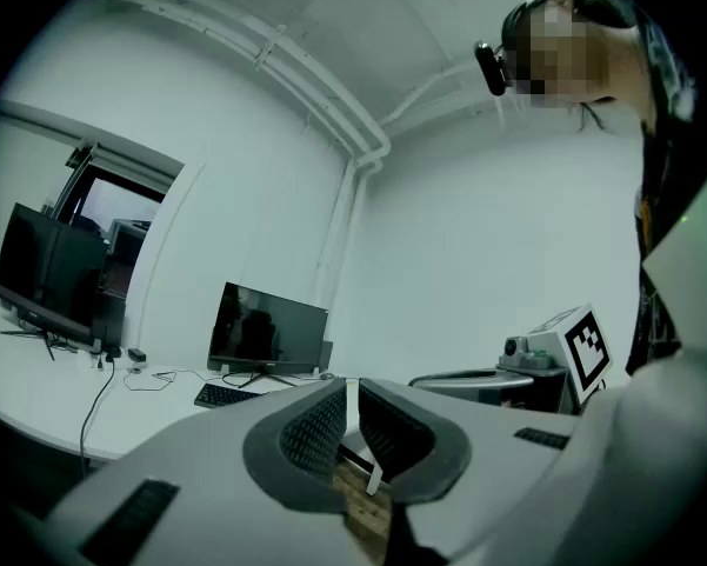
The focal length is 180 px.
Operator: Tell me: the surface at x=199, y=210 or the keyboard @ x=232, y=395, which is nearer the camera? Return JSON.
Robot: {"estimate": "keyboard @ x=232, y=395"}
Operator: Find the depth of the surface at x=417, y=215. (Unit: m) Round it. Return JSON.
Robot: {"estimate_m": 1.38}
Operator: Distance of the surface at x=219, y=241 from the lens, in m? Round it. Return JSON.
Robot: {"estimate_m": 0.86}
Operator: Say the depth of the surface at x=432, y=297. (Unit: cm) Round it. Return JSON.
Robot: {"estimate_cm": 114}
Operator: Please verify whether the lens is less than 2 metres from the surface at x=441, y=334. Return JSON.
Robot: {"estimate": true}
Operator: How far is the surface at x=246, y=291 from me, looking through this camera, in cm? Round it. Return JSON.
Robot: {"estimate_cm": 78}
